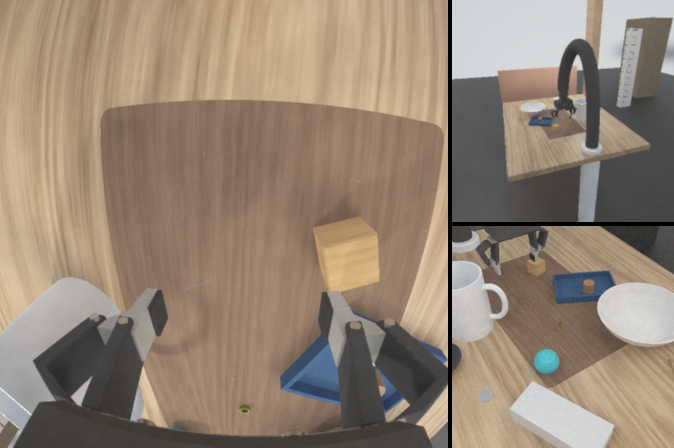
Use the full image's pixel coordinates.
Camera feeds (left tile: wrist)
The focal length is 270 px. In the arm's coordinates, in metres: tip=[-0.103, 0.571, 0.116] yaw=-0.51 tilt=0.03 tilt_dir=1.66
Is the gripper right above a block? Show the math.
Block: at (347, 254)
Spot straight below the gripper: (247, 265)
Offset right in the image ≈ 0.053 m
Offset up in the image ≈ 0.022 m
Image right, in the arm's axes = (cos(yaw), sin(yaw)) = (cos(-0.51), sin(-0.51)) = (0.873, -0.488)
Image up, in the arm's axes = (-sin(yaw), cos(yaw)) = (0.488, 0.873)
Move = offset right × image right + offset up × image up = 0.053 × (0.873, -0.488) + 0.022 × (0.488, 0.873) = (0.057, -0.007) m
New position = tip + move = (-0.103, 0.571) + (0.057, -0.007) = (-0.046, 0.564) m
Length of the move = √(0.057² + (-0.007)²) = 0.057 m
Lined up (within 0.02 m)? 0.057 ≥ 0.02, so no
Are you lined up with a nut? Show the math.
Nut: at (245, 409)
Spot straight below the gripper: (247, 265)
Offset right in the image ≈ -0.008 m
Offset up in the image ≈ -0.160 m
Image right, in the arm's axes = (cos(yaw), sin(yaw)) = (cos(-0.51), sin(-0.51)) = (0.873, -0.488)
Image up, in the arm's axes = (-sin(yaw), cos(yaw)) = (0.488, 0.873)
Move = offset right × image right + offset up × image up = -0.008 × (0.873, -0.488) + (-0.160) × (0.488, 0.873) = (-0.085, -0.136) m
New position = tip + move = (-0.103, 0.571) + (-0.085, -0.136) = (-0.188, 0.435) m
Length of the move = √((-0.085)² + (-0.136)²) = 0.160 m
Lined up (within 0.02 m)? 0.160 ≥ 0.02, so no
